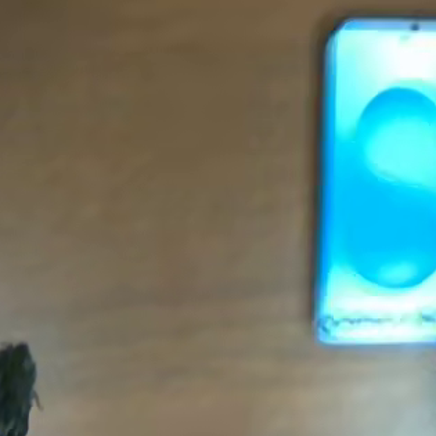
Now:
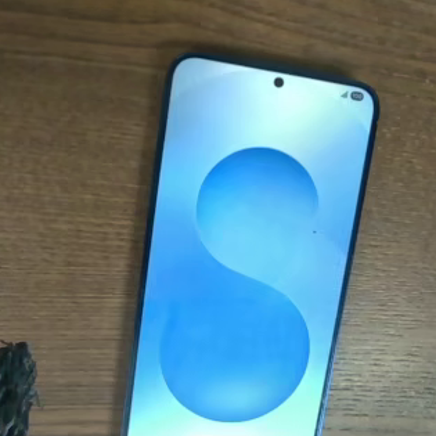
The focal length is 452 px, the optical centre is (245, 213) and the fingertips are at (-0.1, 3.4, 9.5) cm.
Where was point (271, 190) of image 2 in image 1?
[408, 119]
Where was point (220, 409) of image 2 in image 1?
[390, 277]
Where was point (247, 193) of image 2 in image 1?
[390, 124]
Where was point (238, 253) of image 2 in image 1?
[389, 169]
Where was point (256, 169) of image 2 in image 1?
[395, 106]
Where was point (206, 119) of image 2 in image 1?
[359, 69]
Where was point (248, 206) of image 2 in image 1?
[392, 134]
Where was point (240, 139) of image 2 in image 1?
[382, 82]
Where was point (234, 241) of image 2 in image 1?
[386, 160]
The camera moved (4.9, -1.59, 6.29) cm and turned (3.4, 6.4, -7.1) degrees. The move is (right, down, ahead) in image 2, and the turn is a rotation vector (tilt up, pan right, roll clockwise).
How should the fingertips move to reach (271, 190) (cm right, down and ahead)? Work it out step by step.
In image 1: (408, 119)
Lens distortion: small
Corrected for the turn = (408, 119) rotated by (-3.4, -6.4, 7.1) degrees = (360, 166)
Disparity in x = 360 - 271 = 89 px
Pixels from centre = 360 - 245 = 115 px
Depth = (focal length * move right - pixels from centre * move ahead) / disparity = (452 * 4.9 - 115 * 6.29) / 89 = (2214.8 - 723.35) / 89 = 1491.45 / 89 = 16.8 cm
Right of the camera = (x - centre x) * depth / focal length = (271 - 245) * 16.8 / 452 = 1.0 cm
Down from the camera = (y - centre y) * depth / focal length = (190 - 213) * 16.8 / 452 = -0.9 cm
Offset = (right, down, depth) - fingertips = (1.0, -0.9, 16.8) - (-0.1, 3.4, 9.5) = (1.1, -4.3, 7.3) cm
Would the fingertips close on that exact spot? no
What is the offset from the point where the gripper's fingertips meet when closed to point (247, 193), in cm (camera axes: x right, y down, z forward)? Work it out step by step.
In image 1: (390, 124)
Lens distortion: small
Corrected for the turn = (390, 124) rotated by (-3.4, -6.4, 7.1) degrees = (343, 169)
Disparity in x = 343 - 247 = 96 px
Pixels from centre = 343 - 245 = 98 px
Depth = (focal length * move right - pixels from centre * move ahead) / disparity = (452 * 4.9 - 98 * 6.29) / 96 = (2214.8 - 616.42) / 96 = 1598.38 / 96 = 16.6 cm
Right of the camera = (x - centre x) * depth / focal length = (247 - 245) * 16.6 / 452 = 0.1 cm
Down from the camera = (y - centre y) * depth / focal length = (193 - 213) * 16.6 / 452 = -0.7 cm
Offset = (right, down, depth) - fingertips = (0.1, -0.7, 16.6) - (-0.1, 3.4, 9.5) = (0.2, -4.1, 7.1) cm
Would the fingertips close on that exact spot? no
